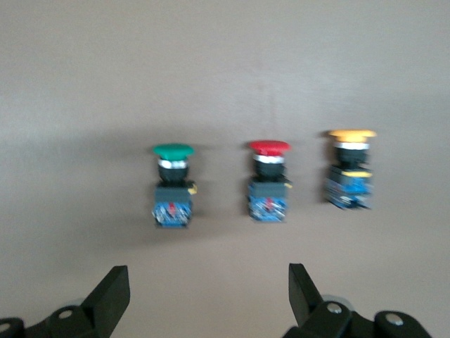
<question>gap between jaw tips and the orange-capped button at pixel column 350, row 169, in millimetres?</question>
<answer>The separation between the fingertips and the orange-capped button at pixel column 350, row 169 measures 174 millimetres.</answer>
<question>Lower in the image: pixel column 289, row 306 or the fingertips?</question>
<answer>Pixel column 289, row 306 is lower in the image.</answer>
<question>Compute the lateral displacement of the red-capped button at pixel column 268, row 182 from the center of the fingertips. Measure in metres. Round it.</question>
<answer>The lateral move that lines the hand up with the red-capped button at pixel column 268, row 182 is 0.05 metres to the right.</answer>
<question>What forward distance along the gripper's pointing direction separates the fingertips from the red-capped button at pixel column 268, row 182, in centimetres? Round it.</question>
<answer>Along where the gripper points, the separation between its tips and the red-capped button at pixel column 268, row 182 is 10 centimetres.</answer>
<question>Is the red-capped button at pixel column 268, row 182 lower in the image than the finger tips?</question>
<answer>No.</answer>
